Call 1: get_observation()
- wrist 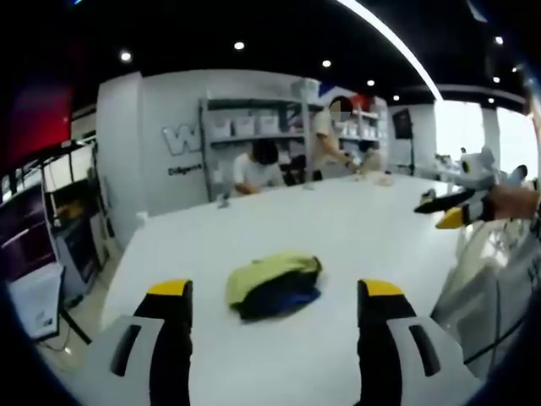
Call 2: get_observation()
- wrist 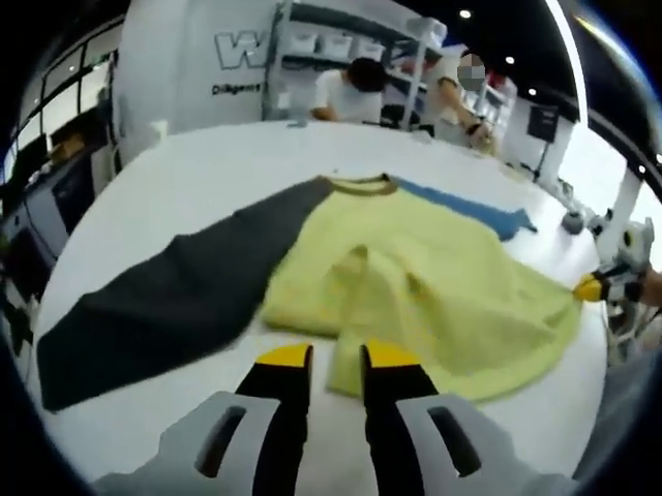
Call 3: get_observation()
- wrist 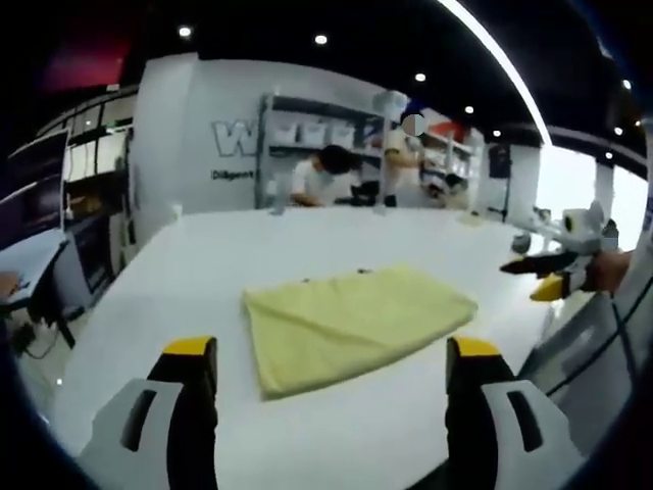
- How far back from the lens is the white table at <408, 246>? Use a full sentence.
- The camera sees the white table at <408, 246> at a depth of 0.7 m.
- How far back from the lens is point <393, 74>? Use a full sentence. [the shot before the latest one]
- Point <393, 74> sits 1.7 m from the camera.
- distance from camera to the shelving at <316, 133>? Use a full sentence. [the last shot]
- The distance between the lens and the shelving at <316, 133> is 2.2 m.
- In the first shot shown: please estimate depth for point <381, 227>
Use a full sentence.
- The z-distance from the camera to point <381, 227> is 0.6 m.
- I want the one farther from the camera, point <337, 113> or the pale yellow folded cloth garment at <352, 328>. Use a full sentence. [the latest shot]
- Out of point <337, 113> and the pale yellow folded cloth garment at <352, 328>, the one further from the camera is point <337, 113>.
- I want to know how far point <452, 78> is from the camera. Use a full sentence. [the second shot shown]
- Point <452, 78> appears at a camera distance of 0.9 m.
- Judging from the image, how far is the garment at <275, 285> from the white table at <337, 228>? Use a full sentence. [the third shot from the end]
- Measured point to point, the garment at <275, 285> and the white table at <337, 228> are 0.4 m apart.
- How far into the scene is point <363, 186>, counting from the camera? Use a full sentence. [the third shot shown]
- Judging by eye, point <363, 186> is 2.9 m from the camera.
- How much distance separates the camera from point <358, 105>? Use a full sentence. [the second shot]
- Point <358, 105> appears at a camera distance of 1.1 m.
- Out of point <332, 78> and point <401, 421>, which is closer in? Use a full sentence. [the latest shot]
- Checking point <332, 78> against point <401, 421>, the one with less depth is point <401, 421>.
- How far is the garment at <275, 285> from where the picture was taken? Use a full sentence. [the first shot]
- The distance between the lens and the garment at <275, 285> is 0.4 m.
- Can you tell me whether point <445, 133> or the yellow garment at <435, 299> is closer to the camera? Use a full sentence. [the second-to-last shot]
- The nearer to the camera, of point <445, 133> and the yellow garment at <435, 299>, is the yellow garment at <435, 299>.
